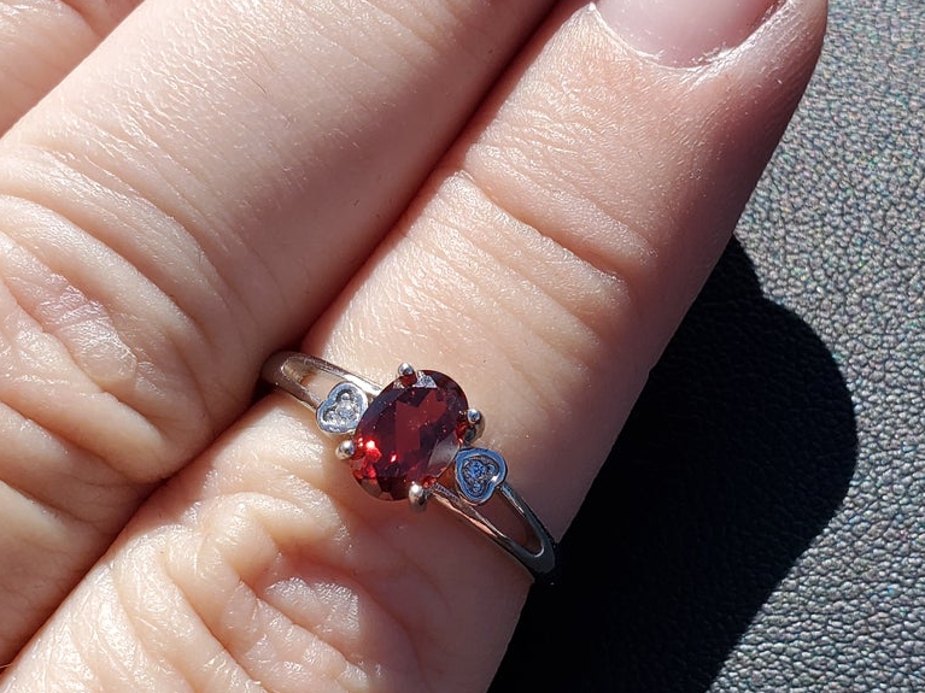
> What's the camera's distance to the ring seen at 415,446? Tell me briefly.
It's roughly 130 mm from the lens.
> Camera-to-spot at 544,260 range? Tell me briefly.
I'd estimate 135 mm.
> How far from the camera would you say the spot at 812,671 is? Tell me briefly.
Maybe 137 mm.
> What's the depth to the spot at 80,174? Tell me briefly.
Its depth is about 135 mm.
> The spot at 712,518 — depth? Tell me briefly.
Somewhere near 141 mm.
> Could you tell me how far apart the ring seen at 415,446 and the spot at 712,518 really are? Tell me briefly.
That's roughly 20 mm.
